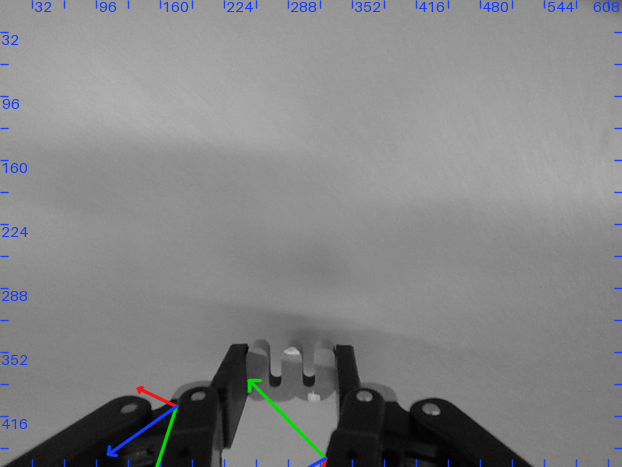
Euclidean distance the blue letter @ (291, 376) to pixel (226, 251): 66 millimeters
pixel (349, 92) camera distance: 162 millimeters
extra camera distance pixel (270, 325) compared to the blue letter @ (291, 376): 38 millimeters
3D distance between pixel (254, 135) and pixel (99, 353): 139 millimeters
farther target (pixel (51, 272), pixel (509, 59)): pixel (51, 272)
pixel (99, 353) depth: 196 millimeters
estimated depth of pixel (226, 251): 180 millimeters
